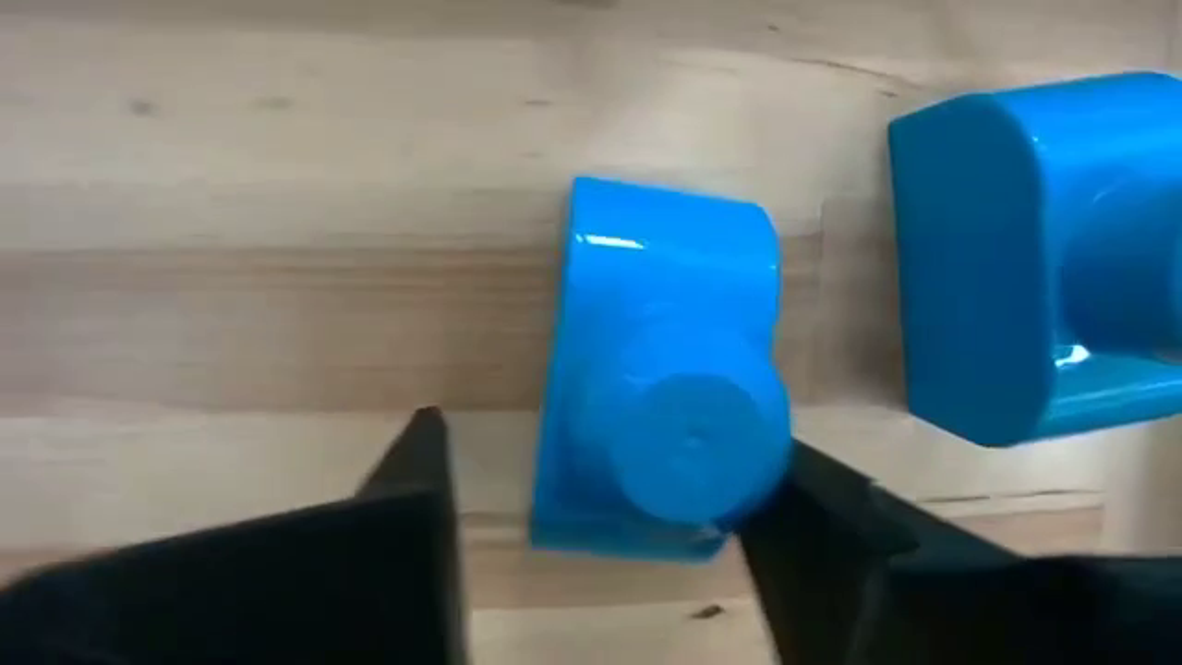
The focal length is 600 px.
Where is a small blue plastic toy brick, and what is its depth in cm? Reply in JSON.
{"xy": [1037, 167], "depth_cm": 9.0}
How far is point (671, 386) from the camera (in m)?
0.071
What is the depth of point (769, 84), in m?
0.120
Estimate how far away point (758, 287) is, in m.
0.088
